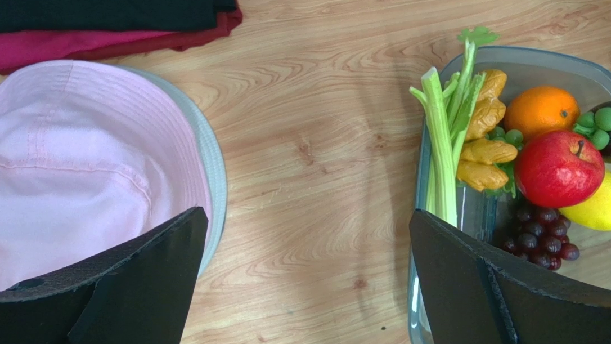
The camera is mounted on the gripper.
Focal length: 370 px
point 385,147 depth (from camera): 44.3 centimeters
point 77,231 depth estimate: 25.1 centimeters
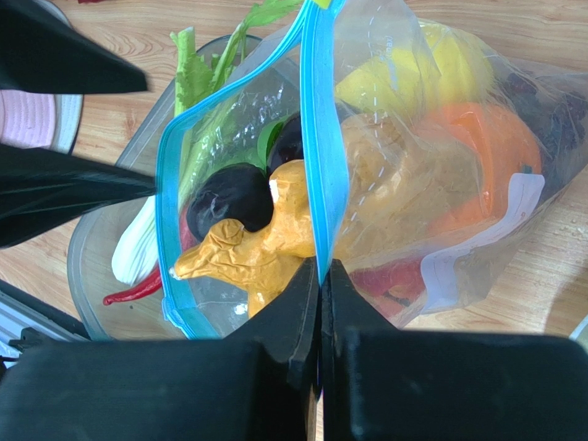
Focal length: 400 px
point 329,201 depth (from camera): 12.4 centimeters
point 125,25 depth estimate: 50.5 centimeters
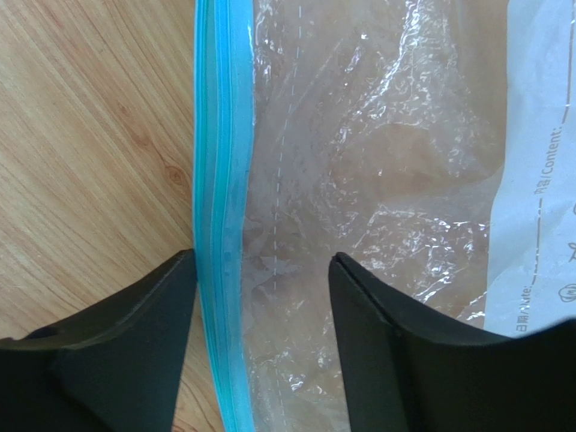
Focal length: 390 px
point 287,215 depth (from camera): 16.1 centimeters
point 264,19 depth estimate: 13.5 centimeters
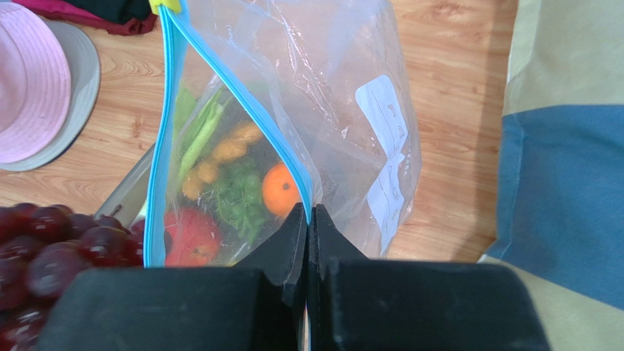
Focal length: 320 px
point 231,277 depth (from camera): 3.4 centimeters
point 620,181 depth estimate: 24.4 centimeters
